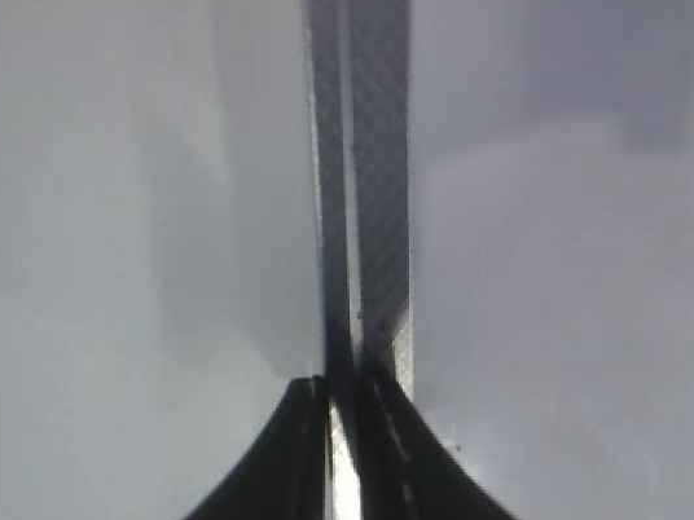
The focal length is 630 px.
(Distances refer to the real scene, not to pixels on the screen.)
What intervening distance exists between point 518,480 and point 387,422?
5.8cm

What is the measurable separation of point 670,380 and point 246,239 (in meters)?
0.091

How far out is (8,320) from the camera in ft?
0.414

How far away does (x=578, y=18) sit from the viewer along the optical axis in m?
0.111

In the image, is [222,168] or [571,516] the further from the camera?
[571,516]

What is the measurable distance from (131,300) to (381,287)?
5.0 cm

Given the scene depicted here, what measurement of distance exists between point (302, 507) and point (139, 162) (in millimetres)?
71

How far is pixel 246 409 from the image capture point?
0.134m

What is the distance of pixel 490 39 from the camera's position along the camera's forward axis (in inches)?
4.36

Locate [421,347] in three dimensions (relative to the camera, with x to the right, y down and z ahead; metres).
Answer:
(0.015, 0.017, 0.127)

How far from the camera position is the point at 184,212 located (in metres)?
0.120

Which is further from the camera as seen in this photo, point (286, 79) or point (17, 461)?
point (17, 461)

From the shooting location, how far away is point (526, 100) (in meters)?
0.115

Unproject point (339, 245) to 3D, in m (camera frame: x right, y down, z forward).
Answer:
(-0.001, -0.003, 0.117)

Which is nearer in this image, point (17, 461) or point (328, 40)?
point (328, 40)

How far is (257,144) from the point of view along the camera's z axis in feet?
0.373

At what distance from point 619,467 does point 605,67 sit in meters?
0.084

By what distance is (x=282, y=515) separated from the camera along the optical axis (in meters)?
0.074

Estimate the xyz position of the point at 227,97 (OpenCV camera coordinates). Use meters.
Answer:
(-0.021, -0.029, 0.112)

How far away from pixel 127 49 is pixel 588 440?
0.120 metres

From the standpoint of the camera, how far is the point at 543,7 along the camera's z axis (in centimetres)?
11.0
